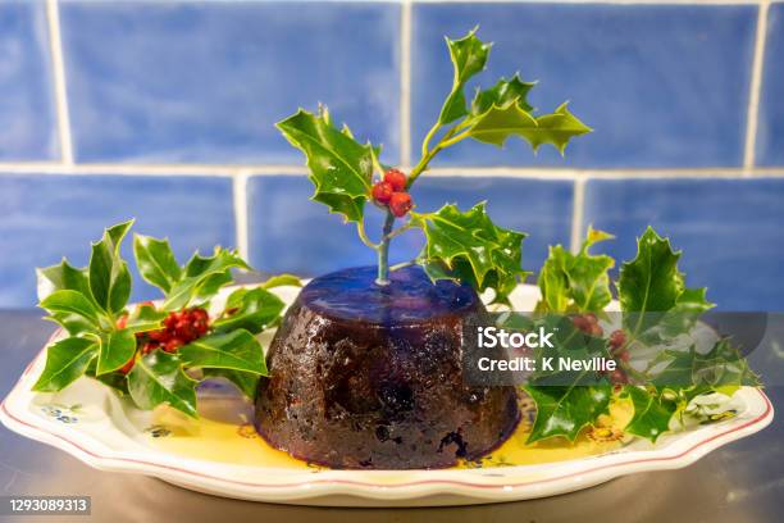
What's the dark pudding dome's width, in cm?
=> 11.0 centimeters
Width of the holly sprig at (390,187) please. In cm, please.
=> 12.5 centimeters
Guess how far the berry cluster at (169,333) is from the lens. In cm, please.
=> 67.7 centimeters
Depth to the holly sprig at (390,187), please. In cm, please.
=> 61.8 centimeters
